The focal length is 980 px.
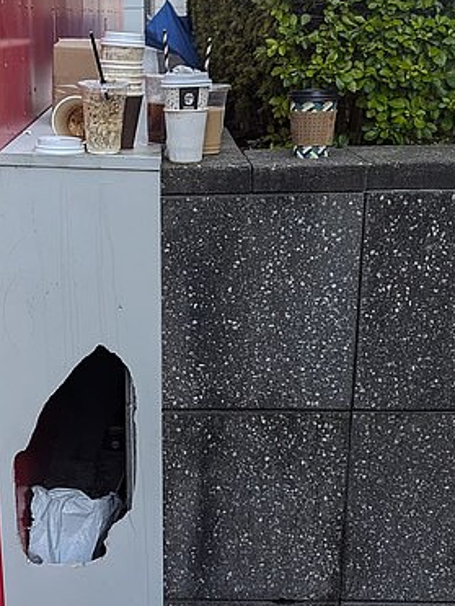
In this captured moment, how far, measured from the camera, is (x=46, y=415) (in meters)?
3.83

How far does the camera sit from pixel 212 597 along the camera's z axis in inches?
117

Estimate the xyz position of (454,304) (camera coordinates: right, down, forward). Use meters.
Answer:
(0.62, 0.01, 2.80)

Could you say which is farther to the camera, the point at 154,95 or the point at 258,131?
the point at 258,131

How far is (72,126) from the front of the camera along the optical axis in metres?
2.94

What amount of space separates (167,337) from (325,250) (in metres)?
0.50

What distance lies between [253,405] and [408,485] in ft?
1.73

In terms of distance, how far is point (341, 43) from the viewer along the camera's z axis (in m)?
3.14

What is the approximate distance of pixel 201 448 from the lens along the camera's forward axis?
2.86 m

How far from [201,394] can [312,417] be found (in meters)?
0.33

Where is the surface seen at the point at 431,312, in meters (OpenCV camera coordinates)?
(0.56, 0.03, 2.80)

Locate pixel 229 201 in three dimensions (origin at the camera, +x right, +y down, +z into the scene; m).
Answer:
(0.00, -0.27, 2.66)

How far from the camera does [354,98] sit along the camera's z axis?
322cm

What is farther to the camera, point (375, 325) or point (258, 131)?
point (258, 131)

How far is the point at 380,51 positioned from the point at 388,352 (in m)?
0.96

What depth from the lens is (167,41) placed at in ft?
13.2

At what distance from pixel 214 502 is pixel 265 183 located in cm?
95

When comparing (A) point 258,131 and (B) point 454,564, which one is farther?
(A) point 258,131

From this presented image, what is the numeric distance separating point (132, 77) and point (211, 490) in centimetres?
126

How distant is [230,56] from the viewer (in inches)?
148

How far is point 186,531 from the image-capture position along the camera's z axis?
115 inches
